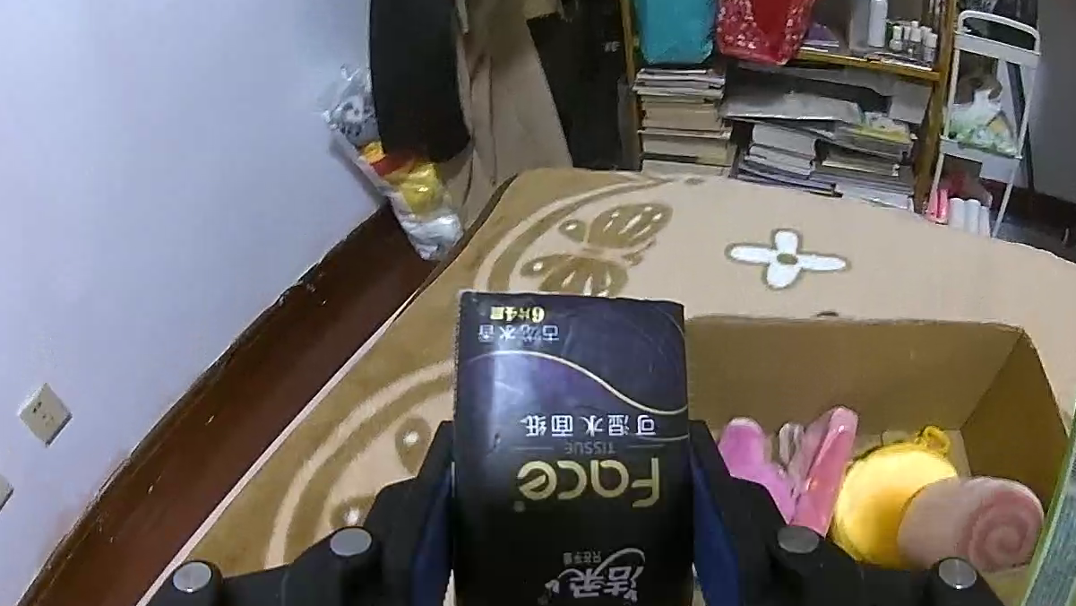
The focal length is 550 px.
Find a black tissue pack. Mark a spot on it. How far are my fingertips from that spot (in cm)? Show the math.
Where the fingertips would meet: pixel (572, 438), depth ≈ 13.1 cm
Black tissue pack: pixel (572, 454), depth ≈ 9.8 cm
Forward = object depth - fingertip depth = 9.8 - 13.1 = -3.3 cm
Right of the fingertips ≈ 0.0 cm
Down from the fingertips ≈ -0.6 cm
Total distance = sqrt(forward^2 + right^2 + down^2) = sqrt((-3.3)^2 + 0.0^2 + (-0.6)^2) = 3.4 cm
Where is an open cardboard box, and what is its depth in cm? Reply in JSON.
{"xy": [1020, 391], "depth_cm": 24.9}
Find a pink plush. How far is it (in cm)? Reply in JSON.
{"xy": [796, 463], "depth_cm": 30.8}
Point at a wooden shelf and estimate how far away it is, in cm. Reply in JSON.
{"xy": [870, 64], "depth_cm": 94.1}
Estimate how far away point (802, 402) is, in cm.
32.3
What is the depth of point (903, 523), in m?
0.242
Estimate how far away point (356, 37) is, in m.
1.112
